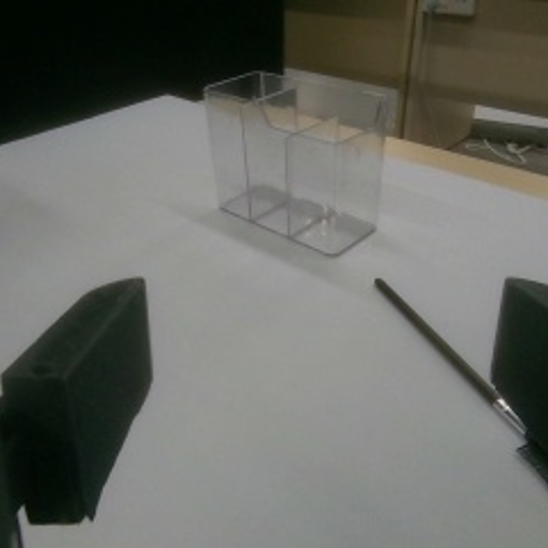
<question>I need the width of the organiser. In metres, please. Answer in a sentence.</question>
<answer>The span of the organiser from edge to edge is 0.132 m.</answer>
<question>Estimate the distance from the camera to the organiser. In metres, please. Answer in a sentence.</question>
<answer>The distance between the lens and the organiser is 0.347 m.</answer>
